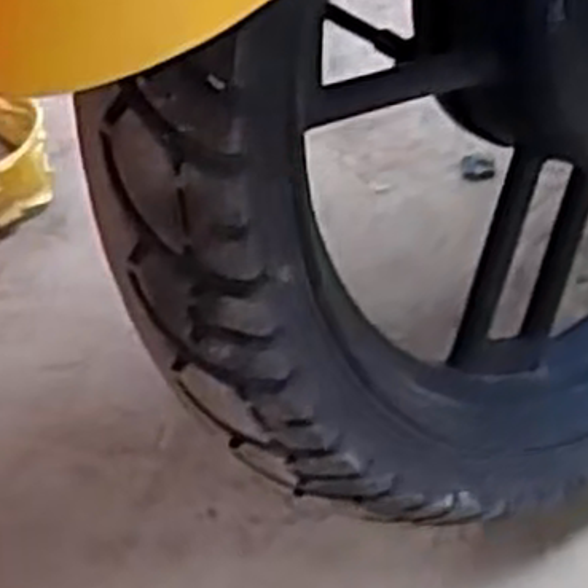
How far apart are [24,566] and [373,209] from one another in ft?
0.77

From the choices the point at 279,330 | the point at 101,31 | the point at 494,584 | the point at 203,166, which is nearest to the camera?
the point at 101,31

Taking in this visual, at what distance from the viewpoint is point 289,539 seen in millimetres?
487

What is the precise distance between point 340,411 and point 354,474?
0.03 meters

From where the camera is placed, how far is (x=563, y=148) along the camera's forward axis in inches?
15.73

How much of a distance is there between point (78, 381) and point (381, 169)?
0.18 meters

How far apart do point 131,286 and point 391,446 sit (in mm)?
103

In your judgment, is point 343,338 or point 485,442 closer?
point 343,338

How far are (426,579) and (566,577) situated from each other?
56 mm

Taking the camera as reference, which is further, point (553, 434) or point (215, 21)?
point (553, 434)

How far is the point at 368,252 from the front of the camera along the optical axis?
562mm

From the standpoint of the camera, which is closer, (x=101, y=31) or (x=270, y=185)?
(x=101, y=31)

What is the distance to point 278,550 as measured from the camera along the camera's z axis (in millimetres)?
485

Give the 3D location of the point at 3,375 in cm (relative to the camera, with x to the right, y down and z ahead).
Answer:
(-13.0, 3.6, 53.2)

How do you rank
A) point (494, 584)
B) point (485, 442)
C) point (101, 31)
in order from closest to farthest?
1. point (101, 31)
2. point (485, 442)
3. point (494, 584)

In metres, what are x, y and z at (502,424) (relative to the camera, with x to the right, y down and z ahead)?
(0.073, 0.046, 0.423)

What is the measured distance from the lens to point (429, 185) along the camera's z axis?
591 millimetres

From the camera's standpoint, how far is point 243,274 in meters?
0.30

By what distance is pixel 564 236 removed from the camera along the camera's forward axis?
439mm

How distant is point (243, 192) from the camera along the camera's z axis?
0.29 metres

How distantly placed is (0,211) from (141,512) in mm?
169

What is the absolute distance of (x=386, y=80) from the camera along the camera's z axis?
1.143ft

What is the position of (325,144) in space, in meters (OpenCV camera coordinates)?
(0.016, -0.074, 0.605)
